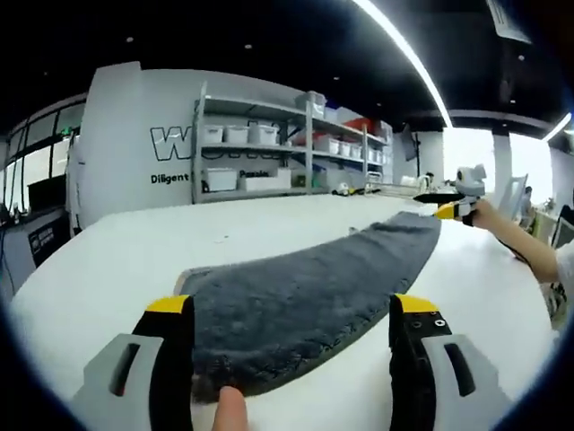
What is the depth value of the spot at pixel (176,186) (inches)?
Approximately 86.0in.
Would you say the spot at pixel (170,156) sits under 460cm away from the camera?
Yep
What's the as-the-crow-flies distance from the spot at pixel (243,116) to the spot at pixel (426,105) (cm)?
My estimate is 420.8cm.
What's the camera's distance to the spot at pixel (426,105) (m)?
Estimated at 3.142m.
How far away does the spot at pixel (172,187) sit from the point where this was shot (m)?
Estimated at 2.160m.
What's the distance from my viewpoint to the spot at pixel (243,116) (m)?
The depth is 2.564m.
